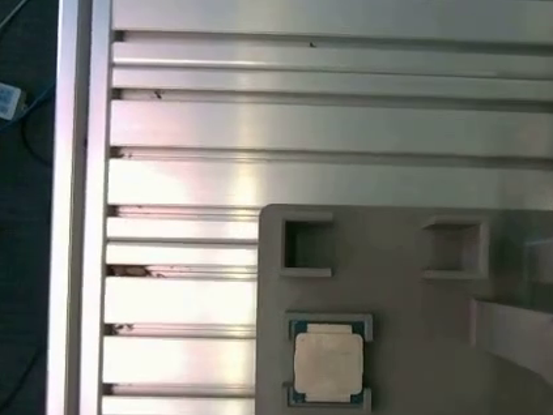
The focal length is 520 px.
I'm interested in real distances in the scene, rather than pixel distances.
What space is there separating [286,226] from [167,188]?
9.3 cm

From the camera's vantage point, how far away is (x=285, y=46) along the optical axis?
0.362m

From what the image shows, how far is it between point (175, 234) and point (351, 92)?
15.2cm

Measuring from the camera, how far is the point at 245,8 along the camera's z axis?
0.366 m

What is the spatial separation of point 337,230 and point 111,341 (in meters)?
0.167

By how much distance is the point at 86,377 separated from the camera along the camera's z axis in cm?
34.6

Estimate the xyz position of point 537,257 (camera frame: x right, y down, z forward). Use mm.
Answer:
(165, 31, 309)

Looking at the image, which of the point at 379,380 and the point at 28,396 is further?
the point at 28,396

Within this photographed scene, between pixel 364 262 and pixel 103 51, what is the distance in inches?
8.85

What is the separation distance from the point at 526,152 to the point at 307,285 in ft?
0.571

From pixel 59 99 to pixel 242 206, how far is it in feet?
0.465

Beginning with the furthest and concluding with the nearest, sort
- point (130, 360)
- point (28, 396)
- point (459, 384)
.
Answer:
1. point (28, 396)
2. point (130, 360)
3. point (459, 384)

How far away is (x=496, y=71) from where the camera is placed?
34.9cm

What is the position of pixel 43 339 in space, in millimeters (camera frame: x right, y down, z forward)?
(-513, 295, 1174)

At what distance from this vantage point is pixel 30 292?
1187mm

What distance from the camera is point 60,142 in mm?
363

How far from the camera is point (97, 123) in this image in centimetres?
36.4

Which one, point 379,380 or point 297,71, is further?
point 297,71

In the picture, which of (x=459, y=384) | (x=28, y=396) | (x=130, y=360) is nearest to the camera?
(x=459, y=384)

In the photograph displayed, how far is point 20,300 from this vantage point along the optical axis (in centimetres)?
118.7

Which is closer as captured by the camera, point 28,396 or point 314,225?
point 314,225

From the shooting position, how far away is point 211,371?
0.342 meters

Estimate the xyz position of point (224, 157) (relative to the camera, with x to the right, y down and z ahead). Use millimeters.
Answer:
(-34, -33, 357)
